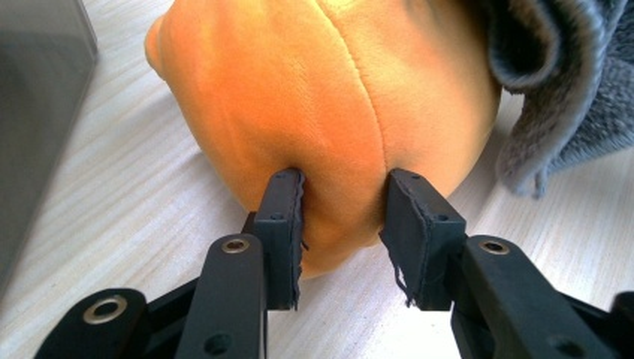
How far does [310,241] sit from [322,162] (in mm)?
29

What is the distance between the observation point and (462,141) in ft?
0.36

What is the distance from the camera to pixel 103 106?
174mm

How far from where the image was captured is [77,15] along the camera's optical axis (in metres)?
0.18

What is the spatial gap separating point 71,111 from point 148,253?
0.297ft

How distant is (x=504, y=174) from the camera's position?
0.14 metres

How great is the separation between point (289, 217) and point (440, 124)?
0.189 feet

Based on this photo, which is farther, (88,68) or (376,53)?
(88,68)

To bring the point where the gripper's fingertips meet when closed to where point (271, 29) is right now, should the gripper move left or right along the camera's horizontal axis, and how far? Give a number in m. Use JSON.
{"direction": "left", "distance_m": 0.021}

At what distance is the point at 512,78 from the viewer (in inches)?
4.86

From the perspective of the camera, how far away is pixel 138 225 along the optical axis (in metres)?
0.14

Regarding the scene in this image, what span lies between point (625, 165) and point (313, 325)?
0.22 metres

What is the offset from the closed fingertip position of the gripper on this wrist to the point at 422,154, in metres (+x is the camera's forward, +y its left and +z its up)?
(-0.014, -0.023, 0.015)

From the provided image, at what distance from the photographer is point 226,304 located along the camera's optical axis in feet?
0.17

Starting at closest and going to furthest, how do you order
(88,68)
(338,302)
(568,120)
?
(568,120) < (338,302) < (88,68)

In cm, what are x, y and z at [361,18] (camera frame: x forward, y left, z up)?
(8.3, -1.1, 4.1)

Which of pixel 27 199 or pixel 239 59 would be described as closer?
pixel 239 59

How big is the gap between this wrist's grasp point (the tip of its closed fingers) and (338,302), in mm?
53

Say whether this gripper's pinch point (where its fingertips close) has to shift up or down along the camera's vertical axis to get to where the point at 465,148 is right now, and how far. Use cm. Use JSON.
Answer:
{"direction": "up", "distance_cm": 1.8}

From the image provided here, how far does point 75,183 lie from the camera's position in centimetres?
15.1

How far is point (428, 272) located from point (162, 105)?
0.549ft

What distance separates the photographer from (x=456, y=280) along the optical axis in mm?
66

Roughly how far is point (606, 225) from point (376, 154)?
0.566 ft

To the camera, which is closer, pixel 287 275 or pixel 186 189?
pixel 287 275

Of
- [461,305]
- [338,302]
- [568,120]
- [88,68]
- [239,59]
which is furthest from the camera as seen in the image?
[88,68]

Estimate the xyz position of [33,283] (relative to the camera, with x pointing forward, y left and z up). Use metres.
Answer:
(0.128, 0.113, -0.041)

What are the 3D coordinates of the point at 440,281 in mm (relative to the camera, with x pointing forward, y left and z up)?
(70, -27, -22)
